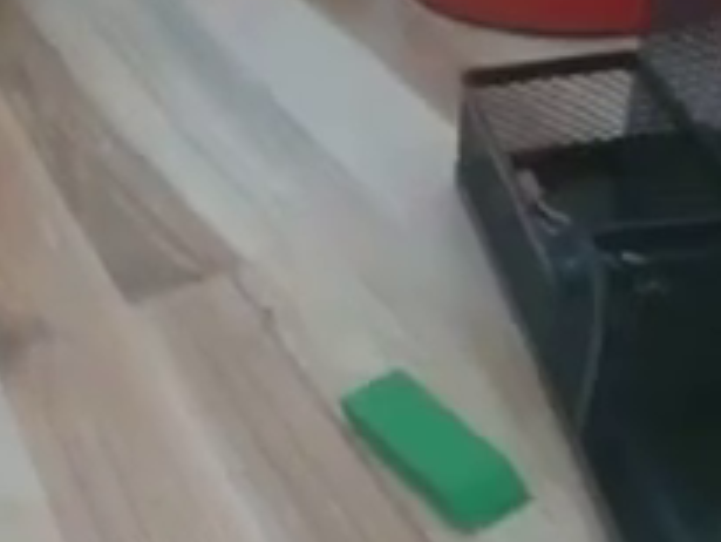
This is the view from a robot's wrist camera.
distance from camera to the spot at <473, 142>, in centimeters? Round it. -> 35 centimeters.
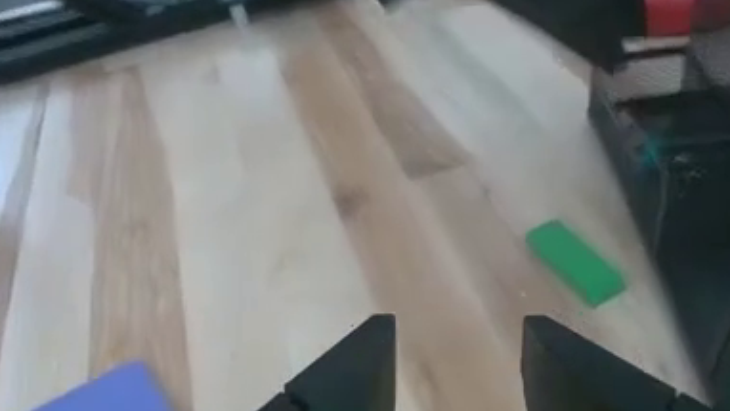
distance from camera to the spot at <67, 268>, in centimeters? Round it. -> 35 centimeters.
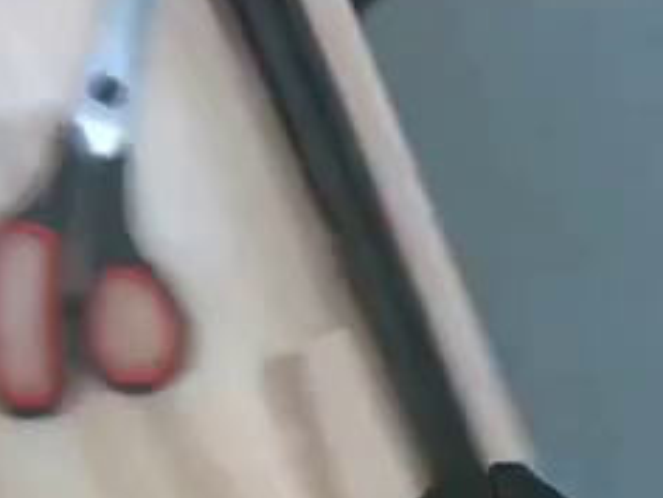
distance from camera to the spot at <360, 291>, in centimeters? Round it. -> 36 centimeters.
